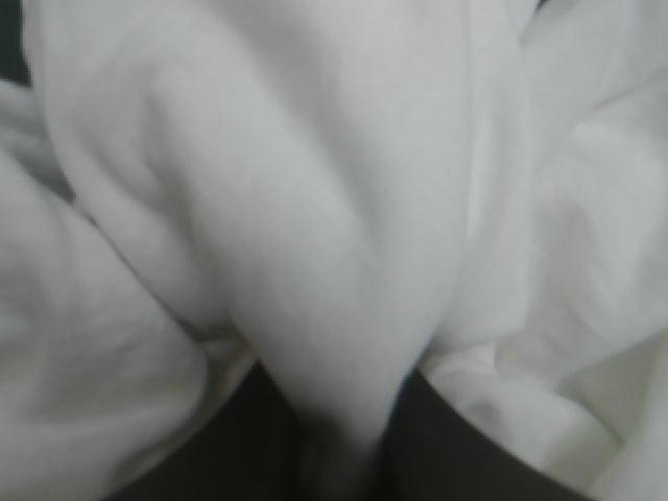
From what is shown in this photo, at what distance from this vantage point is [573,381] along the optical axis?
0.397ft

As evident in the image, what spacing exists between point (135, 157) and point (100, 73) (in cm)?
1.4

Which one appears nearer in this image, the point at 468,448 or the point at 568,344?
the point at 468,448

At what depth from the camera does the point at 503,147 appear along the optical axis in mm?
106

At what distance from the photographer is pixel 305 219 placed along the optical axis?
0.260 feet

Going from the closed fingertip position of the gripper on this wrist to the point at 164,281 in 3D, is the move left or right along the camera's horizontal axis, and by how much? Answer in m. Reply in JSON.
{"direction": "left", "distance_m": 0.031}

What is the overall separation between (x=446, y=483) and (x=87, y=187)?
7.2 cm

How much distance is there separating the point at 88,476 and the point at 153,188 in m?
0.05

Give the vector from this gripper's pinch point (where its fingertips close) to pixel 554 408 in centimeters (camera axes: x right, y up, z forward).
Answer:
(5.0, -1.1, 0.0)

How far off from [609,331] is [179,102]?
100mm

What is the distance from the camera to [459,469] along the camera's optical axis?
0.06 meters

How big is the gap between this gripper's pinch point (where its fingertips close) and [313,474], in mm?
31

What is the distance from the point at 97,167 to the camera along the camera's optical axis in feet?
0.29

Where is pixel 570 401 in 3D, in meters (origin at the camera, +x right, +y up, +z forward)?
(0.056, -0.041, 0.122)

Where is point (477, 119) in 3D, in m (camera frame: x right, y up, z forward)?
(0.029, 0.021, 0.103)

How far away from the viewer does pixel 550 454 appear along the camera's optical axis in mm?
117

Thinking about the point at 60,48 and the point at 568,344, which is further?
the point at 568,344

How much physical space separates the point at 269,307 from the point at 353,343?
0.01 metres

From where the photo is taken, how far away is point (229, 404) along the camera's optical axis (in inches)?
3.26

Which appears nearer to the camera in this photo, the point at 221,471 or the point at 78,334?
the point at 221,471

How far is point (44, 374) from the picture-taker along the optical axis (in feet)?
0.31

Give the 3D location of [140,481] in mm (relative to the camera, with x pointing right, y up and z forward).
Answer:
(-23, -31, 63)

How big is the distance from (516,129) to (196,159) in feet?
0.21

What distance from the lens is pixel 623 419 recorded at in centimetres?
11.8
